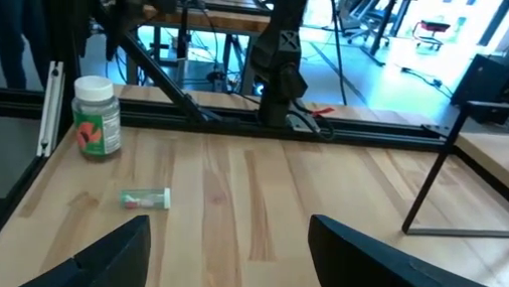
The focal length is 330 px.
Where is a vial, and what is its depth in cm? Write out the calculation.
Location: (136, 198)
Edges: (121, 198), (170, 198)
Apparent size = 170 − 121 = 49 px
Physical size ≈ 6.3 cm
Depth = focal length × physical size ÷ apparent size = 330 × 6.3 ÷ 49 = 42.4 cm
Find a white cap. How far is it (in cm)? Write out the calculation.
Location: (94, 87)
Edges: (74, 88), (113, 88)
Apparent size = 113 − 74 = 39 px
Physical size ≈ 4.9 cm
Depth = focal length × physical size ÷ apparent size = 330 × 4.9 ÷ 39 = 41.5 cm
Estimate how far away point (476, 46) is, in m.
3.936
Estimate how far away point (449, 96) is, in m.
3.202
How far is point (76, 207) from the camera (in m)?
0.410
